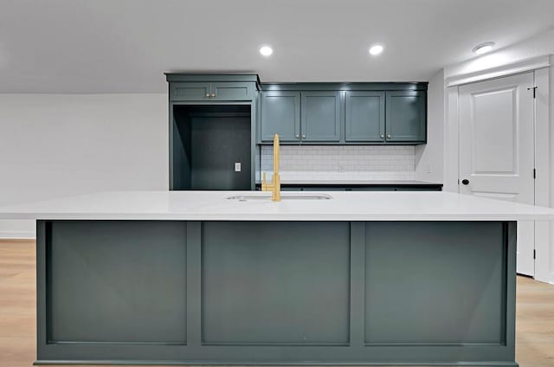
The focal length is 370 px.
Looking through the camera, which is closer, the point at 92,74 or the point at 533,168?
the point at 533,168

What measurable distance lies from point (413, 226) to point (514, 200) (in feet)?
8.42

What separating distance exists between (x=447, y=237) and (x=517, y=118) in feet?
8.42

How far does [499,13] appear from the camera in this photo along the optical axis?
3.19 m

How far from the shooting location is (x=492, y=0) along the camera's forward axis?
121 inches

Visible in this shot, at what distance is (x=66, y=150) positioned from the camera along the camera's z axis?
5340 mm

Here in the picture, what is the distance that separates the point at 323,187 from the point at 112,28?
272cm

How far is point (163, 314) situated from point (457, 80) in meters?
3.89

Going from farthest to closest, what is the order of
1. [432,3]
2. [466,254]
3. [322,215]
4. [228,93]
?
1. [228,93]
2. [432,3]
3. [466,254]
4. [322,215]

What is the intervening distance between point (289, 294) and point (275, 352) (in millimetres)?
299

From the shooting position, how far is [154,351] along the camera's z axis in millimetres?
1848

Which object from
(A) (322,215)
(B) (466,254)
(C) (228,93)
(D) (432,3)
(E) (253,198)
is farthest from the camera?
(C) (228,93)

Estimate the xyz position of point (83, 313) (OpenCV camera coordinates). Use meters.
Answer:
(-0.96, 0.65, 1.84)

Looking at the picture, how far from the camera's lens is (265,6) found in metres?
3.19

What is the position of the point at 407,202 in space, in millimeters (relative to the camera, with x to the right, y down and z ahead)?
(710, 101, 2012)

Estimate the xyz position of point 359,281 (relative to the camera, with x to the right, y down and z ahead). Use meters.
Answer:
(0.41, 0.48, 1.82)

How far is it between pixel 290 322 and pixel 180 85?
3.29 m

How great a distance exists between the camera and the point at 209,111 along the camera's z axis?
495 cm

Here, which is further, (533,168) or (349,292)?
(533,168)

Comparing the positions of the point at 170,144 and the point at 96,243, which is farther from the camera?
the point at 170,144

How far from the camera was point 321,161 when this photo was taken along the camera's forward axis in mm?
5070

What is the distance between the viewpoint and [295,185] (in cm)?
434

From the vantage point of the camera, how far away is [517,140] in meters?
3.67
